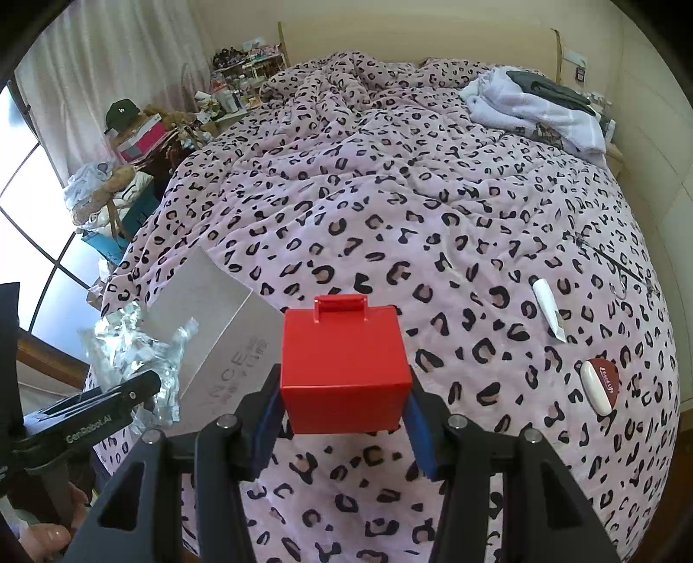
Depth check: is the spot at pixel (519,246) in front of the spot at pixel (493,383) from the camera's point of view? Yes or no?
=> no
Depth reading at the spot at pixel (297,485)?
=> 29.5 centimeters
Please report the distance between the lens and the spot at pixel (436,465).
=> 6.2 centimeters
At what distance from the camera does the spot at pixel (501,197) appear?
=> 43.8 centimeters
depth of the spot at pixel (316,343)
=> 10.8 centimeters
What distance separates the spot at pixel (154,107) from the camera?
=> 85.0 centimeters
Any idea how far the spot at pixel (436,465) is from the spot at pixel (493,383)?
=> 29.5 centimeters
